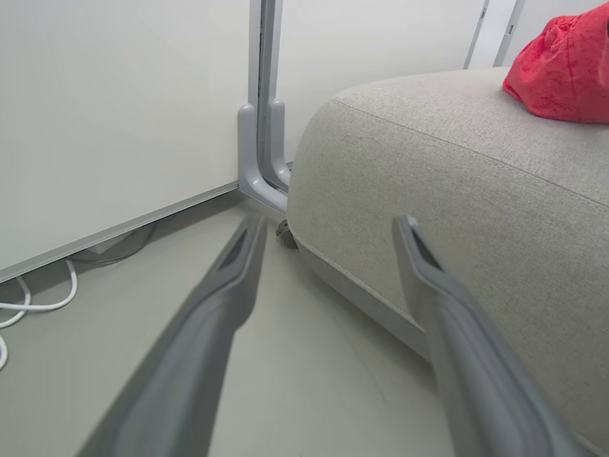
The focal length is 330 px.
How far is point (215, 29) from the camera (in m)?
0.528
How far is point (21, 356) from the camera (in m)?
0.417
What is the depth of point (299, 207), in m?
0.491
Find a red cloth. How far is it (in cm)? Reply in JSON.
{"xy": [558, 79], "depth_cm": 33.4}
